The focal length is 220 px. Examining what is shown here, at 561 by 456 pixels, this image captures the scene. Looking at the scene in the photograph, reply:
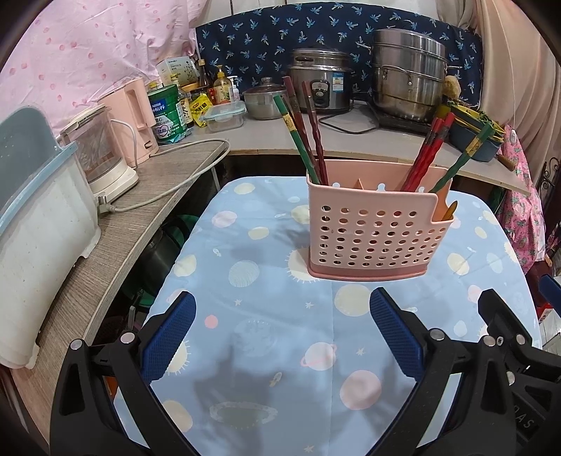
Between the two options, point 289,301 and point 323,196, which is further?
point 289,301

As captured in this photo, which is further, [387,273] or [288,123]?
[387,273]

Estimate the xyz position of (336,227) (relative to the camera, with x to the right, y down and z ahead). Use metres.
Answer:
(0.060, 0.000, 0.230)

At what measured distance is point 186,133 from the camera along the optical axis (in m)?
0.685

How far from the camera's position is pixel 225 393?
187 millimetres

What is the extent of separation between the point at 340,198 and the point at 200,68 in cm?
98.5

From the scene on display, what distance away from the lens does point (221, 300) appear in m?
0.280

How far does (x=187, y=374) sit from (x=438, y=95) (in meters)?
0.961

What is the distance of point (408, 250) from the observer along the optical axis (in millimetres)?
237

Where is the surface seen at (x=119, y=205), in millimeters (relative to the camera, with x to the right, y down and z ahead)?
(-352, -48, 369)

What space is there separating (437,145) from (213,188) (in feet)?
1.904

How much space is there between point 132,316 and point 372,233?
536mm

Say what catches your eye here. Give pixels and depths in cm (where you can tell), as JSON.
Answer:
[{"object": "kettle", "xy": [102, 154], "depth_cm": 46.0}, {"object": "pink perforated utensil holder", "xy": [378, 232], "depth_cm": 22.4}, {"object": "blue planet-print tablecloth", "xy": [267, 351], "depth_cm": 22.5}, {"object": "white bin", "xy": [39, 239]}]

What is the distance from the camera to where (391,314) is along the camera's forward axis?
0.280 ft

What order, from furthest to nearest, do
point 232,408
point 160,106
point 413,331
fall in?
point 160,106, point 232,408, point 413,331

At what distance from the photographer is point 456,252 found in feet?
0.936

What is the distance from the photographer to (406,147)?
51.1cm

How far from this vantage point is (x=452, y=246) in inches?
11.65
